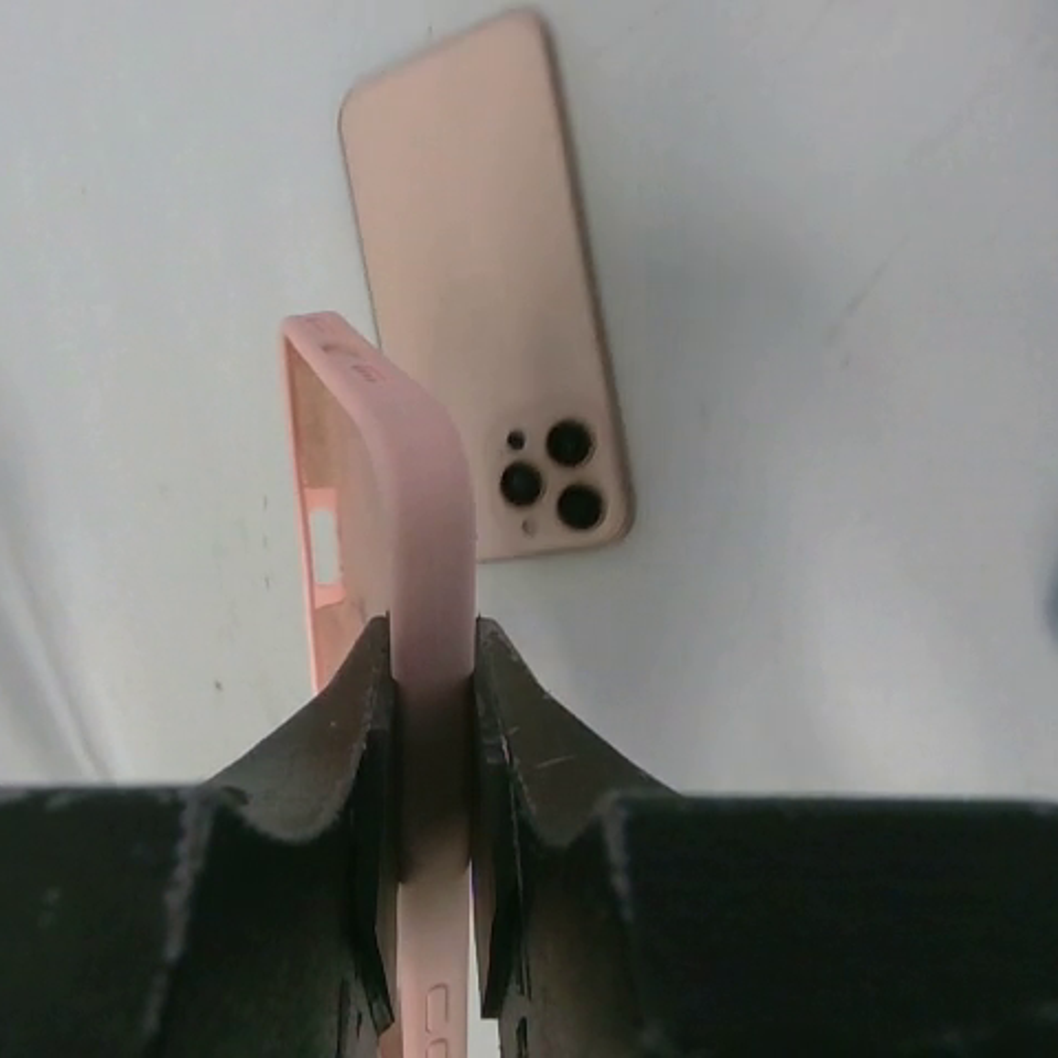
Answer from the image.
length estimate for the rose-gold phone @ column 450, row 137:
0.157 m.
